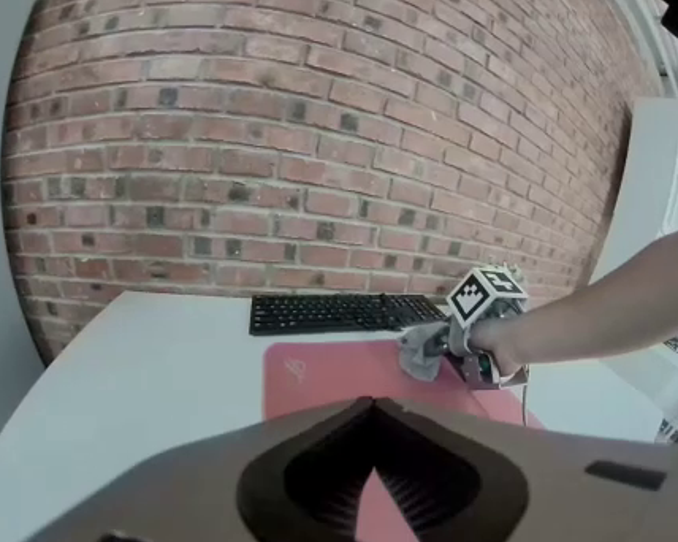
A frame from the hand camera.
1. Is the surface at [298, 417] located more distant from the camera compared to the cloth at [420, 366]? Reply YES or NO.
NO
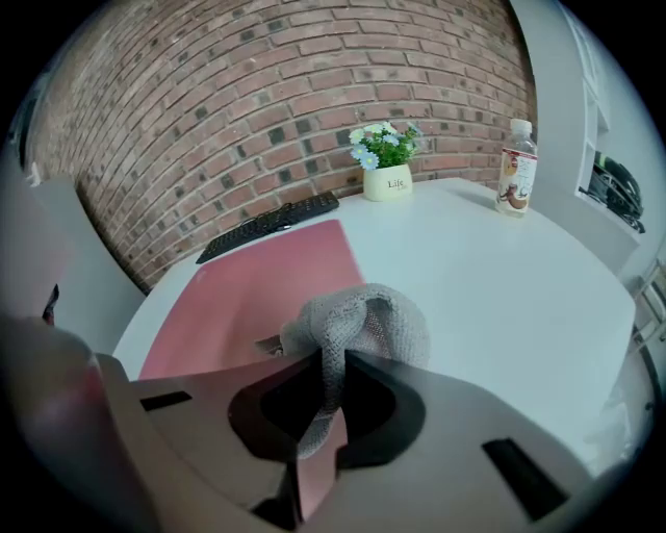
2. Is the small flower pot at [387, 178] located more distant from the camera compared to the bunched grey cloth at [364, 321]? Reply YES or NO.
YES
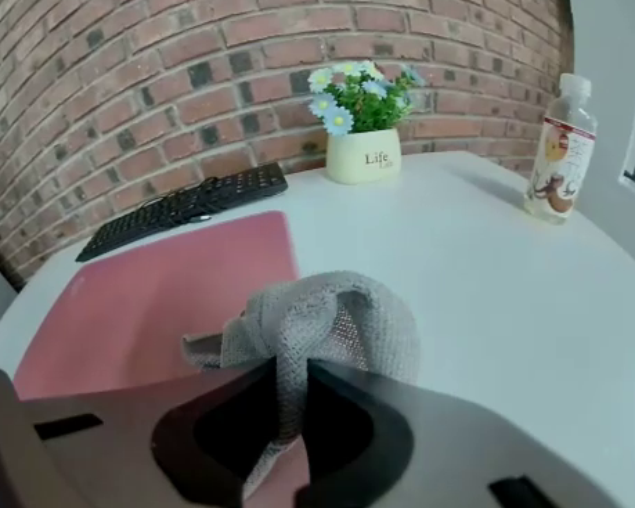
3. Is the surface at [458, 193] located more distant from the camera compared to the cloth at [325, 324]? Reply YES or NO.
YES
